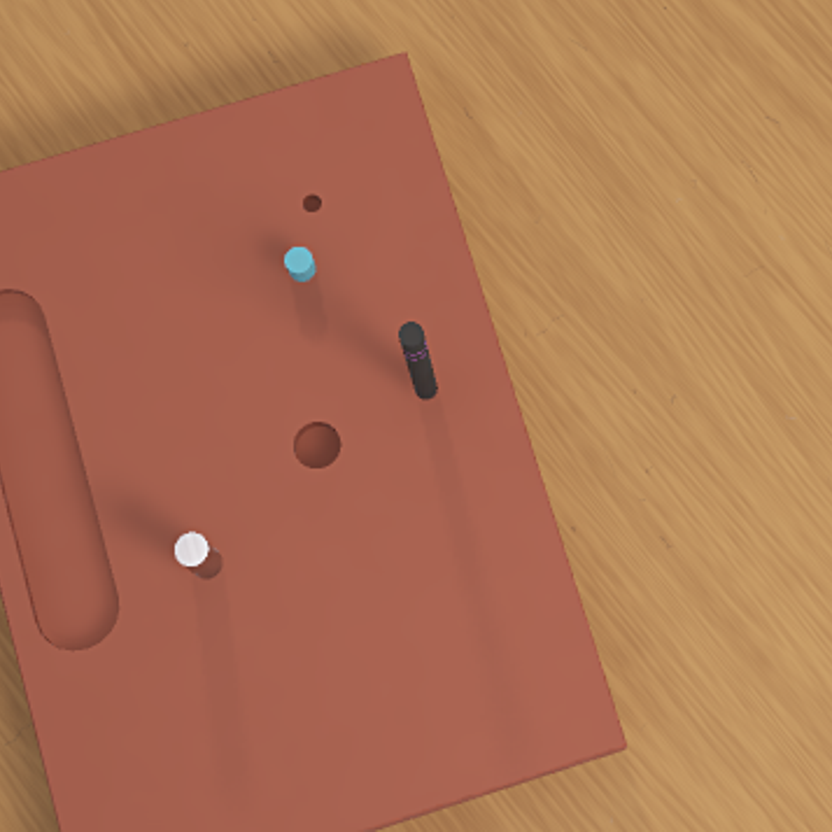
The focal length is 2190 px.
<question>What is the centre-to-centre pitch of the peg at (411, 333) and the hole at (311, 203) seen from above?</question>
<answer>0.06 meters</answer>
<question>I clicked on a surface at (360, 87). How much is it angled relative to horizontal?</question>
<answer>0 deg</answer>
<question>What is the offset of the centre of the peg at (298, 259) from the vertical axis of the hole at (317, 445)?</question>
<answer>0.05 meters</answer>
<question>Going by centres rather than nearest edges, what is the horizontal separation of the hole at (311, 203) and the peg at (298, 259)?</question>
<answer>0.02 meters</answer>
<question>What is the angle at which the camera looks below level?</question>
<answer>78 deg</answer>
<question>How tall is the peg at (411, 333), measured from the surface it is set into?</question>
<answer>0.06 meters</answer>
